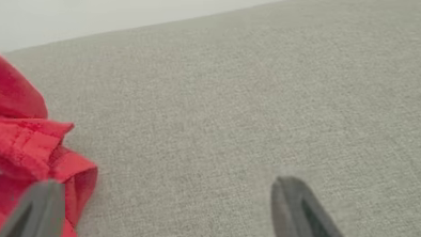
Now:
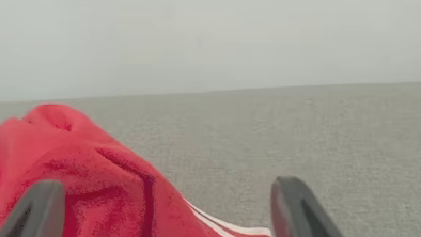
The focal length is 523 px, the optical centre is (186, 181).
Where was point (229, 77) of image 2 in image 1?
[29, 40]
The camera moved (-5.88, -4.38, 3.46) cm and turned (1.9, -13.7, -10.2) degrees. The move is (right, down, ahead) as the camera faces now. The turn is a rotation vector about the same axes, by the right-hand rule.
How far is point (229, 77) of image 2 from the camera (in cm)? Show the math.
In image 1: (29, 40)
Lens distortion: small
Corrected for the turn = (29, 40) rotated by (-1.9, 13.7, 10.2) degrees = (183, 50)
Shift in x = 183 - 229 = -46 px
Pixels from centre = 183 - 186 = -3 px
Depth = (focal length · move right - pixels from centre · move ahead) / shift = (523 · (-5.88) - (-3) · 3.46) / (-46) = (-3075.24 - (-10.38)) / (-46) = -3064.86 / (-46) = 66.6 cm
